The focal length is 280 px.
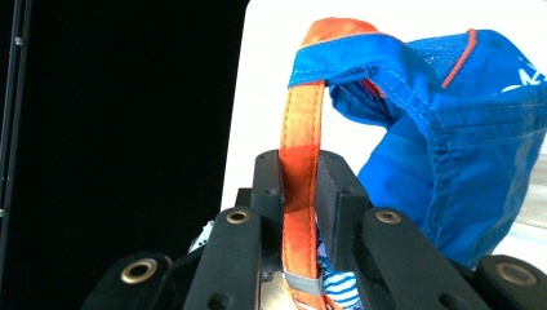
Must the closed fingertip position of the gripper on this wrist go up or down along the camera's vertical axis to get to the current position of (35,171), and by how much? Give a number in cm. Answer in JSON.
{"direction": "down", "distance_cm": 4.7}

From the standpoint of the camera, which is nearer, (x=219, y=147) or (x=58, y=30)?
(x=58, y=30)

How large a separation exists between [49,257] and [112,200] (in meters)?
0.267

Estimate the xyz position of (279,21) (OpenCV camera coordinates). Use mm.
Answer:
(12, -248, 520)

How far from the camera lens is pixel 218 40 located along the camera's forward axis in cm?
120.0

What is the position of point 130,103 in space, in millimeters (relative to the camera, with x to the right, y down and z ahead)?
(-530, -189, 1042)

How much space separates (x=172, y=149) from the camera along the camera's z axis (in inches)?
45.34

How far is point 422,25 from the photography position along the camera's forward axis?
0.315 meters

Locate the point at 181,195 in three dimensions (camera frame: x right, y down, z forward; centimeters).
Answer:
(-39.3, 17.5, 120.0)

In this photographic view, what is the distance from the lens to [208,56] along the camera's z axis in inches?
46.60

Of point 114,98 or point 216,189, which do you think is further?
point 216,189

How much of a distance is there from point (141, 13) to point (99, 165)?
1.897ft

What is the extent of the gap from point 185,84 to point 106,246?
699 millimetres

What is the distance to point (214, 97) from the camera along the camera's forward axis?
122.1cm

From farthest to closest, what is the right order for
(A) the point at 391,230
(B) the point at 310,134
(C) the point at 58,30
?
(C) the point at 58,30 → (B) the point at 310,134 → (A) the point at 391,230

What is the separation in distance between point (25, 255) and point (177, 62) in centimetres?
85.3

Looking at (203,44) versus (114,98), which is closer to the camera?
(114,98)

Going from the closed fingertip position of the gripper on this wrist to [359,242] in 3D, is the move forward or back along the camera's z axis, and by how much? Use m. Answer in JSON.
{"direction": "back", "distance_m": 0.039}

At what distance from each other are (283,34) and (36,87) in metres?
0.861

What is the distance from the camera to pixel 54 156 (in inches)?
36.92

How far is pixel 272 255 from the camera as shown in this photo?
8.0cm

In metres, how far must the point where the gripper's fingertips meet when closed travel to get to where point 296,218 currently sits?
0.020

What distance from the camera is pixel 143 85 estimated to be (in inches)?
41.63

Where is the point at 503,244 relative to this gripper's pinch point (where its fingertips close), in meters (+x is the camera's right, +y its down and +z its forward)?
(0.194, 0.072, 0.132)

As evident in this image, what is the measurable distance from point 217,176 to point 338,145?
960 mm

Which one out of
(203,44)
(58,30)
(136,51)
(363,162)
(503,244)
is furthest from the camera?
(203,44)

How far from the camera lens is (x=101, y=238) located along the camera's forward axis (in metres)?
1.052
